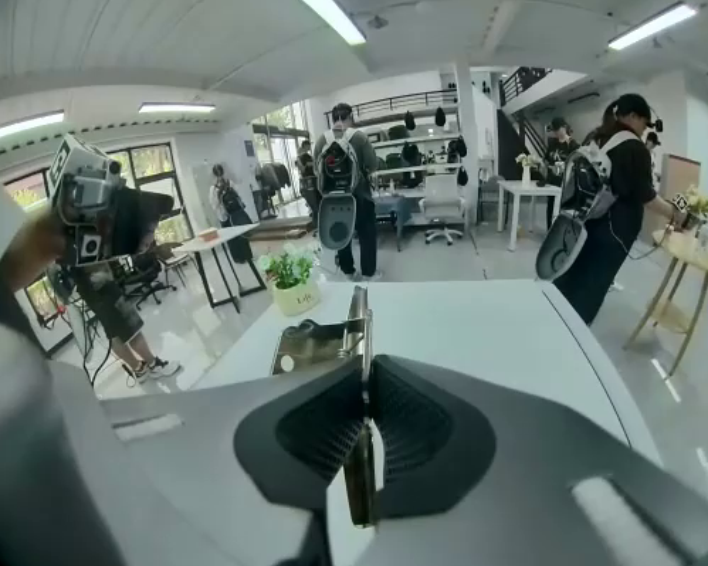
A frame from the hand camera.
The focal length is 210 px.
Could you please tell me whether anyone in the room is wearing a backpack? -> Yes
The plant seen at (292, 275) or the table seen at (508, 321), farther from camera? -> The plant
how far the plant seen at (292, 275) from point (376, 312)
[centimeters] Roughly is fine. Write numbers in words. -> Twenty-two centimetres
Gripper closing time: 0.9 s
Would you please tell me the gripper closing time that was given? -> 0.9 s
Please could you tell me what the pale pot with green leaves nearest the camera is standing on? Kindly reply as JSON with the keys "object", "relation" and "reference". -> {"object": "pale pot with green leaves", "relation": "on", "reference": "white table"}
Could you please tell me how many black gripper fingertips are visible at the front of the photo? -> Two
